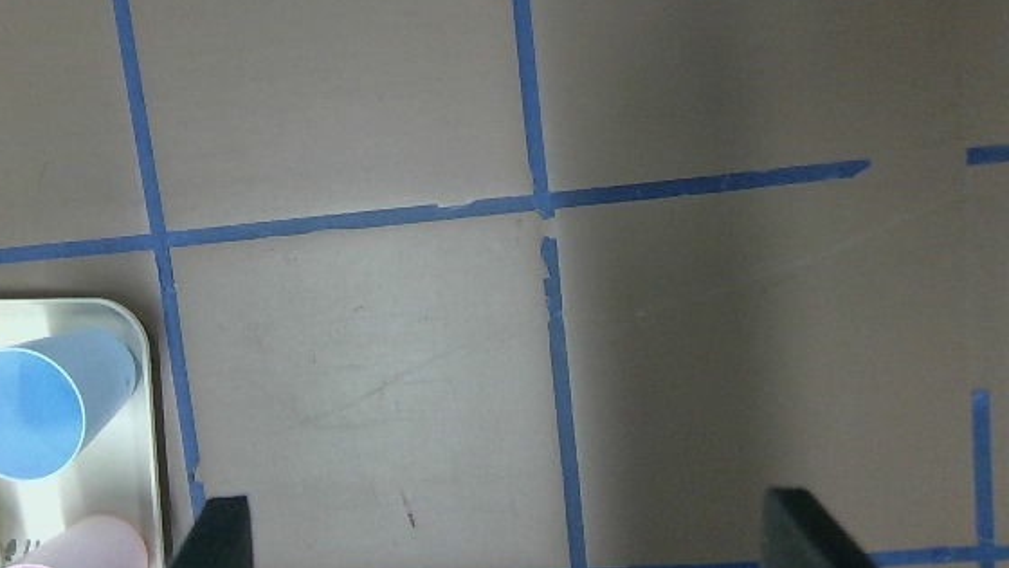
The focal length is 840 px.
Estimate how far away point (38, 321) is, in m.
0.538
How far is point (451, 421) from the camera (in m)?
0.522
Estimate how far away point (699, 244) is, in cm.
49.3
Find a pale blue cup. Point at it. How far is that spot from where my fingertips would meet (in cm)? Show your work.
Where the fingertips would meet: pixel (502, 510), depth ≈ 16.0 cm
Pale blue cup: pixel (33, 401), depth ≈ 51.1 cm
Forward = object depth - fingertip depth = 51.1 - 16.0 = 35.1 cm
Right of the fingertips ≈ -26.0 cm
Down from the fingertips ≈ 5.9 cm
Total distance = √(forward² + right² + down²) = √(35.1² + (-26.0)² + 5.9²) = 44.1 cm
